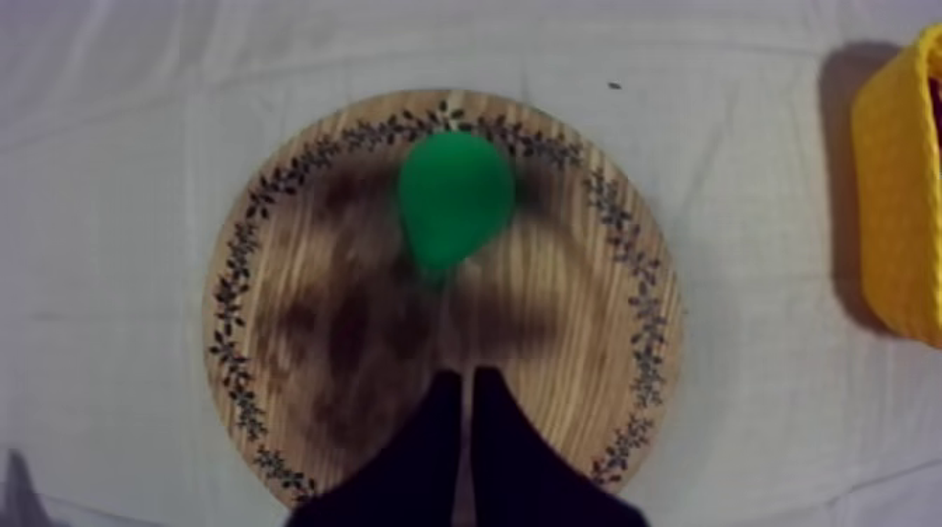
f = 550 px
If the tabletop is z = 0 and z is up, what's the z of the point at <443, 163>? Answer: roughly 2.4 in
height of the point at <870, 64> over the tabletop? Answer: roughly 0.0 in
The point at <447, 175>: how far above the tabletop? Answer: roughly 2.4 in
